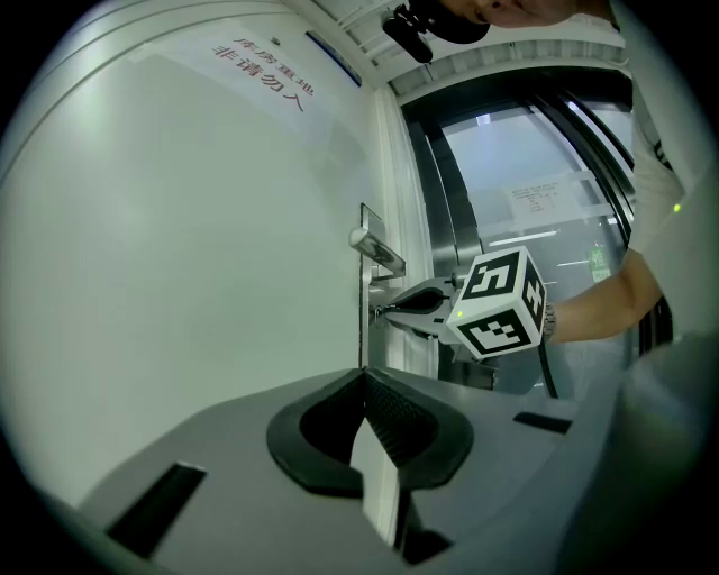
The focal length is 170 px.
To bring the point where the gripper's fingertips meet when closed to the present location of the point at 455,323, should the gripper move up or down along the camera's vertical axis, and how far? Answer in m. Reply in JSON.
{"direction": "up", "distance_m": 0.021}

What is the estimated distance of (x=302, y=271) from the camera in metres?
0.18

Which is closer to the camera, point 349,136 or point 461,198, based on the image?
point 349,136

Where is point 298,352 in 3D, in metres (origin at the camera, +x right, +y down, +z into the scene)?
(-0.063, 0.067, 0.162)

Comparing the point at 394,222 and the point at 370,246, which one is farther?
the point at 394,222

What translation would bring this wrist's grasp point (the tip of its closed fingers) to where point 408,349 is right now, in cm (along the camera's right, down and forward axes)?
(8.4, 6.7, 19.6)

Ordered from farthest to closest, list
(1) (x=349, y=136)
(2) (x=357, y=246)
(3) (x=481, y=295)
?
(1) (x=349, y=136)
(2) (x=357, y=246)
(3) (x=481, y=295)

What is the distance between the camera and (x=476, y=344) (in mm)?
133

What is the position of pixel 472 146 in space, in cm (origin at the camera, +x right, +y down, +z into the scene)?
(59.5, -74.6, 64.7)

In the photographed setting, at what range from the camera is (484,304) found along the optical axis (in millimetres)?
115

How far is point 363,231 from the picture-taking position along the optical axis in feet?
0.53

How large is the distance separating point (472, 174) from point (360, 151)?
2.204 ft

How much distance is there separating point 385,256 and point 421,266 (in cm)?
21.0

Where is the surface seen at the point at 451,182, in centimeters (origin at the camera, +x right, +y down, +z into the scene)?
(44.1, -50.8, 69.0)

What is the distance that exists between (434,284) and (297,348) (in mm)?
198

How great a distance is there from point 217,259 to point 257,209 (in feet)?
0.21

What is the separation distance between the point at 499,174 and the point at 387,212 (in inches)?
27.64

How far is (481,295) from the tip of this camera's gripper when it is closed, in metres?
0.10

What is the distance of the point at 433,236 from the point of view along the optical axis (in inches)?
23.79

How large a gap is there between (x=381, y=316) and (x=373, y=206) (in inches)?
8.62

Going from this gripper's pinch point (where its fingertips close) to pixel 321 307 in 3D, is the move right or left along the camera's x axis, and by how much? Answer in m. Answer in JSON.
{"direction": "left", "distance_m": 0.053}

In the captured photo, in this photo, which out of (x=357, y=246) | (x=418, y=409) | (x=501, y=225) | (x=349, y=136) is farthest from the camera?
(x=501, y=225)

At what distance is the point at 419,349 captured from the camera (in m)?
0.33

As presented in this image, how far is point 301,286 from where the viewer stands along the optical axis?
6.95 inches

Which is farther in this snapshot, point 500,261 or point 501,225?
point 501,225

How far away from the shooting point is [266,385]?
12.9 cm

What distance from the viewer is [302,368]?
0.16m
